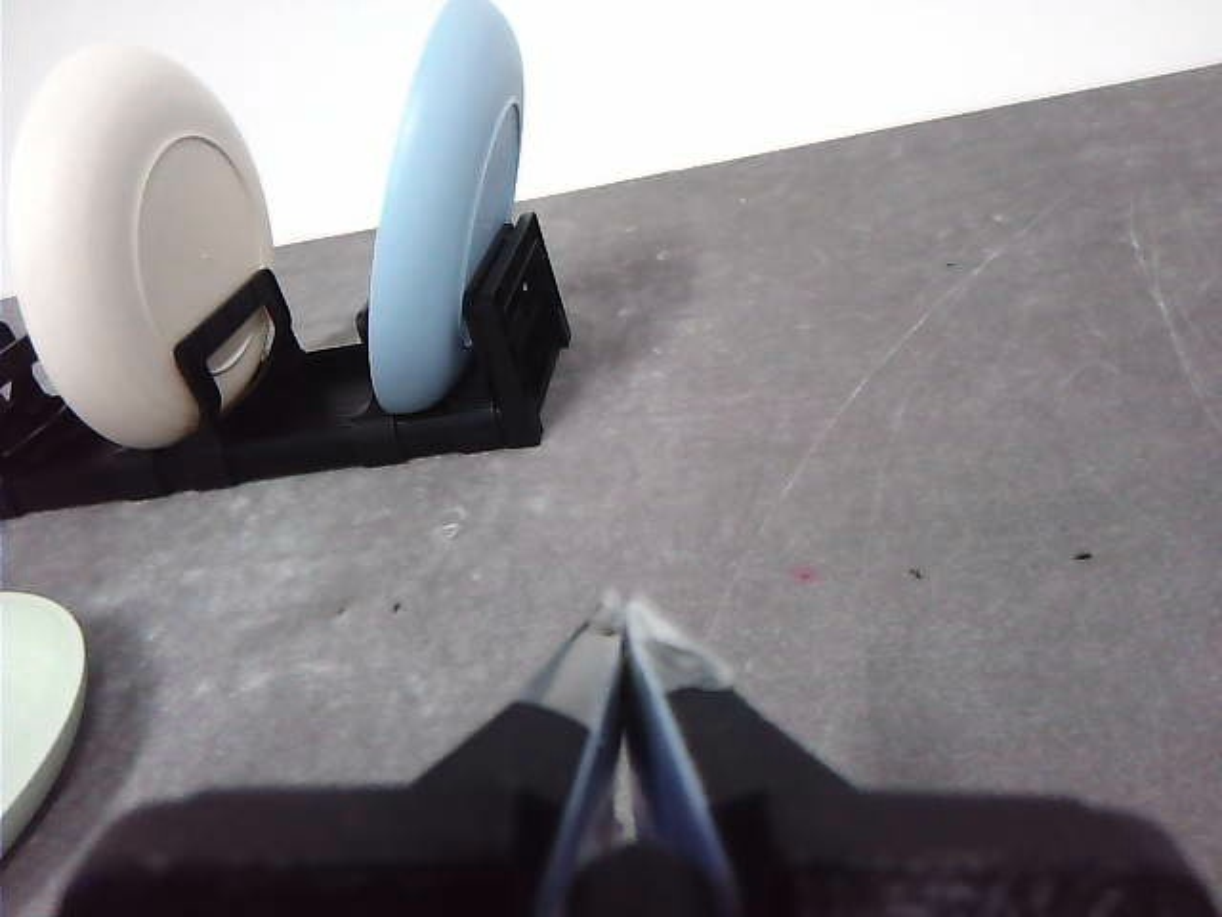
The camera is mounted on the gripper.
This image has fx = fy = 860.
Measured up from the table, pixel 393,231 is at 121 mm.
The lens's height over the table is 213 mm.
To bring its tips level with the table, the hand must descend 119 mm.
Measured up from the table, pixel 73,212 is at 152 mm.
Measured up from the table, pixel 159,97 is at 178 mm.
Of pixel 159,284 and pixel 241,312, pixel 159,284 is higher.
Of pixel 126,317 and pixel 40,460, pixel 126,317 is higher.
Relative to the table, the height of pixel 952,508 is 0 mm.
